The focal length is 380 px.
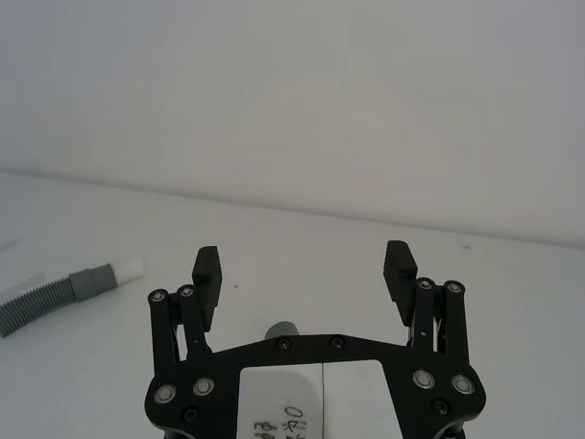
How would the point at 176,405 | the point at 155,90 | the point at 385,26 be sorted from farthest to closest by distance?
the point at 155,90 → the point at 385,26 → the point at 176,405

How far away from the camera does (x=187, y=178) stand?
50.9 centimetres

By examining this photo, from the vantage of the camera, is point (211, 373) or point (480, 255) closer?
point (211, 373)

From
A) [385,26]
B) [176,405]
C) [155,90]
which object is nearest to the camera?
[176,405]

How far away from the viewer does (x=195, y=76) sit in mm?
429

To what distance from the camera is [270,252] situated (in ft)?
1.385

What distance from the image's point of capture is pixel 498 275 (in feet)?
1.347

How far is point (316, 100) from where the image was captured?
42.0cm

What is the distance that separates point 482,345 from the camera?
0.331 metres

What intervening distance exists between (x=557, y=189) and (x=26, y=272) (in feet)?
1.904

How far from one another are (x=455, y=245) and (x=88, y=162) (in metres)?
0.497

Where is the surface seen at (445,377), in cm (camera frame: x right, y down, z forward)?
(4.4, 4.6, 11.0)

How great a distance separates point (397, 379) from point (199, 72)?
40.5cm

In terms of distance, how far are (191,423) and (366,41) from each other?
376 mm

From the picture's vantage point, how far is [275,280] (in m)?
0.385

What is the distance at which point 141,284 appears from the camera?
0.368 metres

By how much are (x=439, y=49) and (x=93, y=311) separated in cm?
41.2

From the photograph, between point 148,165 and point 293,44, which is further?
point 148,165

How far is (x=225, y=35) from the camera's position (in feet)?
1.303

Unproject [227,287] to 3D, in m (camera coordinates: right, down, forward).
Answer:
(-0.065, 0.067, 0.372)

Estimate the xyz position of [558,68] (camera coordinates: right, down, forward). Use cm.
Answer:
(25.6, -14.6, 36.2)

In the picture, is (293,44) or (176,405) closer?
(176,405)

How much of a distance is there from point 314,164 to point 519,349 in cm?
28.5
